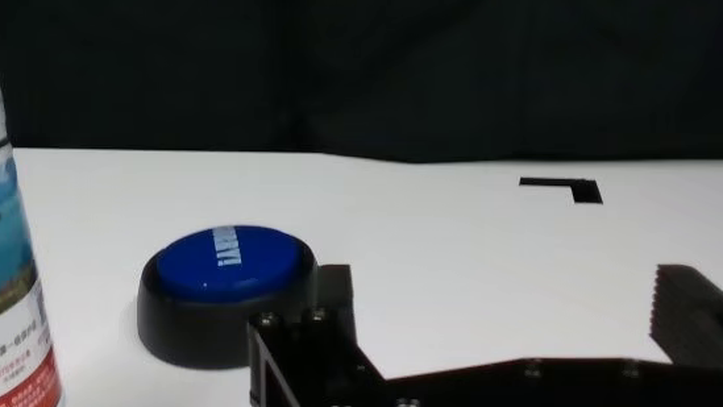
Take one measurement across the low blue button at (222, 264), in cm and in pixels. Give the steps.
Actual size ≈ 6.4 cm
Edge pixels: (156, 264), (298, 264)
Apparent size = 298 - 156 = 142 px
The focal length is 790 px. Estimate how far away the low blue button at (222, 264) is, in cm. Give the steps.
Distance = focal length × actual size / apparent size = 790 × 6.4 / 142 = 35.6 cm
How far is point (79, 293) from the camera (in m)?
0.411
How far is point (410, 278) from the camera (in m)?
0.404
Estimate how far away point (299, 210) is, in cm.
49.8
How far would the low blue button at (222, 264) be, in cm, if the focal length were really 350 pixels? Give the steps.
Distance = focal length × actual size / apparent size = 350 × 6.4 / 142 = 15.8 cm
